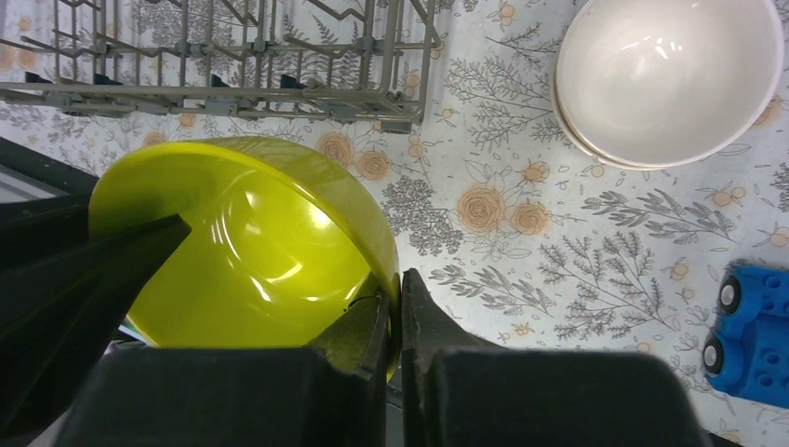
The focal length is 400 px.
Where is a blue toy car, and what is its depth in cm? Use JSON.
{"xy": [746, 348], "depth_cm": 27.9}
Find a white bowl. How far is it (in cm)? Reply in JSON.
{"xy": [669, 67], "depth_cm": 27.0}
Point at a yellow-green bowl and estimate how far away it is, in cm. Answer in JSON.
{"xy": [286, 251], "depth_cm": 18.0}
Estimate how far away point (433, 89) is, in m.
0.351
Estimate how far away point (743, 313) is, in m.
0.277
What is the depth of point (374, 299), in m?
0.109
